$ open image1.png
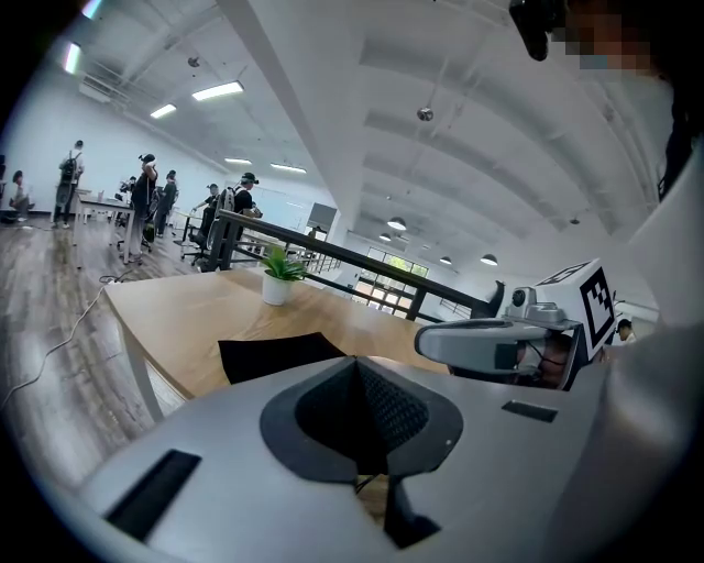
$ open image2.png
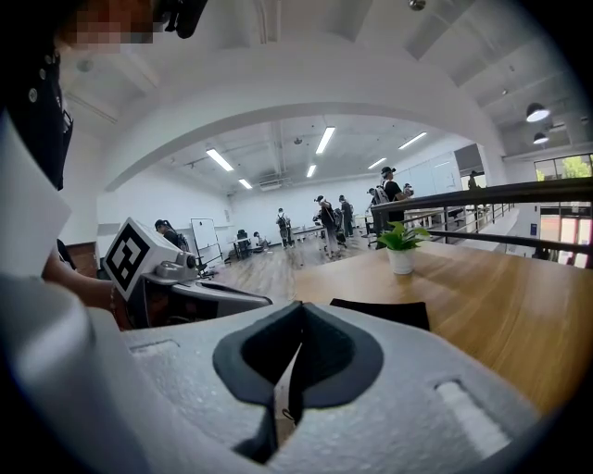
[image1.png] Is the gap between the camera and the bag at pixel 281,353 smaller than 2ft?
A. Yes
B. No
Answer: A
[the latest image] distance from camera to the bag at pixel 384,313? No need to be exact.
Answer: 1ft.
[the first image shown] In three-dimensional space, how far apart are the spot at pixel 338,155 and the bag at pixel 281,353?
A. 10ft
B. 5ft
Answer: A
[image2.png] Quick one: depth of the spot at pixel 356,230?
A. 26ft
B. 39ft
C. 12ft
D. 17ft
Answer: D
